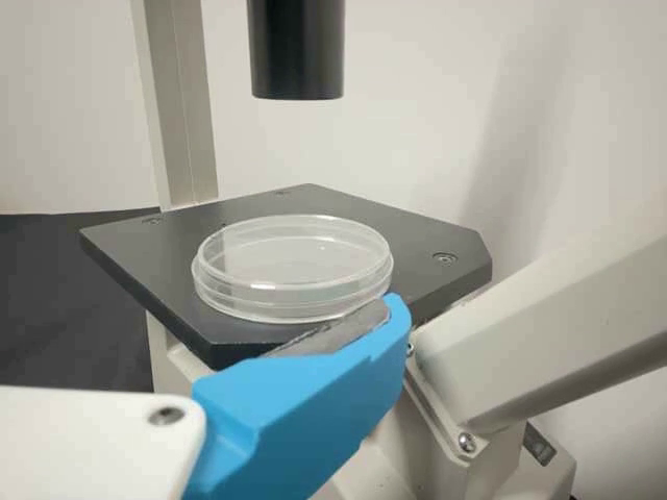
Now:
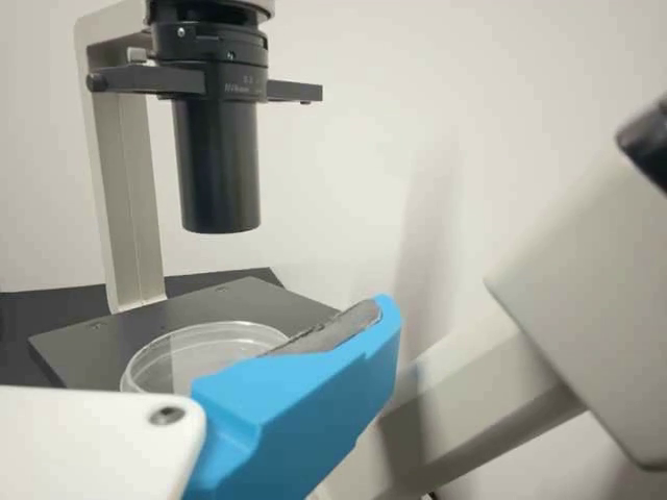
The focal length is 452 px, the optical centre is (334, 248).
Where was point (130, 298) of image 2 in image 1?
[182, 194]
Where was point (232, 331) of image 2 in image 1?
[308, 225]
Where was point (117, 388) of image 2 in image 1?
[185, 277]
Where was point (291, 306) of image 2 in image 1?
[366, 206]
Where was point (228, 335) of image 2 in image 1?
[303, 229]
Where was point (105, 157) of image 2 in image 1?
[150, 25]
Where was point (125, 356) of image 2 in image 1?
[189, 248]
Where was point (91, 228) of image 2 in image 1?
[130, 148]
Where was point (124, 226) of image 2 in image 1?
[174, 113]
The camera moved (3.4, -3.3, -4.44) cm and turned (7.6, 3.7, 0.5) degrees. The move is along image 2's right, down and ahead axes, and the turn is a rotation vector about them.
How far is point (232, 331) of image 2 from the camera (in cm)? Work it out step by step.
In image 1: (308, 225)
Lens distortion: small
With the camera's turn undone = (308, 225) rotated by (-7.6, -3.7, -0.5) degrees = (278, 285)
Disparity in x = 278 - 232 = 46 px
Pixels from centre = 278 - 334 = -56 px
Depth = (focal length * move right - pixels from centre * move ahead) / disparity = (452 * 3.4 - (-56) * (-4.44)) / 46 = (1536.8 - 248.64) / 46 = 1288.16 / 46 = 28.0 cm
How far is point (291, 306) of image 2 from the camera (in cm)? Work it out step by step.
In image 1: (366, 206)
Lens distortion: small
With the camera's turn undone = (366, 206) rotated by (-7.6, -3.7, -0.5) degrees = (337, 266)
Disparity in x = 337 - 291 = 46 px
Pixels from centre = 337 - 334 = 3 px
Depth = (focal length * move right - pixels from centre * move ahead) / disparity = (452 * 3.4 - 3 * (-4.44)) / 46 = (1536.8 - (-13.32)) / 46 = 1550.12 / 46 = 33.7 cm
